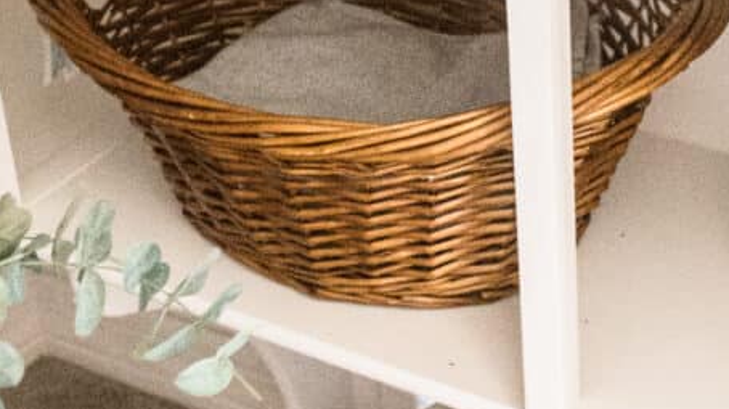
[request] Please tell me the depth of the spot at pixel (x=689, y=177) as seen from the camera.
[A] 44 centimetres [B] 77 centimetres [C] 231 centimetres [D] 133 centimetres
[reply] C
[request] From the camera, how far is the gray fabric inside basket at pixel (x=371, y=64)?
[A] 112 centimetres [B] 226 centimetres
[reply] B
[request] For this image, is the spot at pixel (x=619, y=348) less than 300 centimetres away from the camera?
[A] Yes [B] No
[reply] A
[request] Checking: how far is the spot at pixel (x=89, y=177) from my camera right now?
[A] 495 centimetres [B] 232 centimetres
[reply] B
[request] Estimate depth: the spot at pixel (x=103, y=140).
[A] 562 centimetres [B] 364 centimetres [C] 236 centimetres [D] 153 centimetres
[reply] C
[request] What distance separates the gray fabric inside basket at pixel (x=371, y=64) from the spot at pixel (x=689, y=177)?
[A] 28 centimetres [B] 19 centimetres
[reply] A
